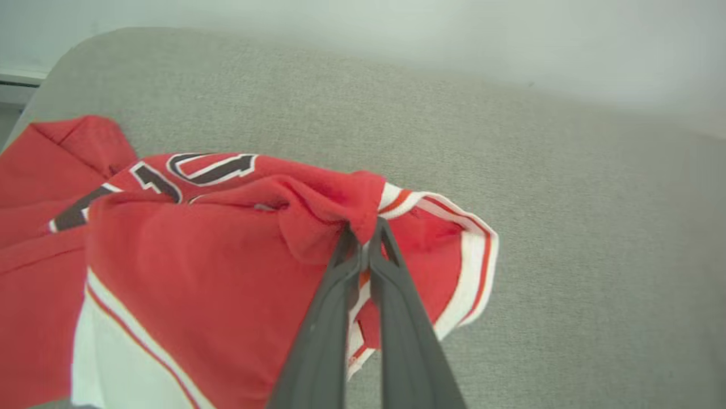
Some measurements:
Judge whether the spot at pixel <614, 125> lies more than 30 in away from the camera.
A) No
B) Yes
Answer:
A)
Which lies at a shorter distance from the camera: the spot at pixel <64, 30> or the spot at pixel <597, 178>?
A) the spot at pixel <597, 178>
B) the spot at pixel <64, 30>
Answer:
A)
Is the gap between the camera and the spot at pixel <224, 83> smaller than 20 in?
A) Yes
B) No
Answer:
A)
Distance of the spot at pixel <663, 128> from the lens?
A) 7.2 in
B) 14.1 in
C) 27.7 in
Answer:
B)
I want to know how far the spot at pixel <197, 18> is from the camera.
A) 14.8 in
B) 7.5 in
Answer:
A)
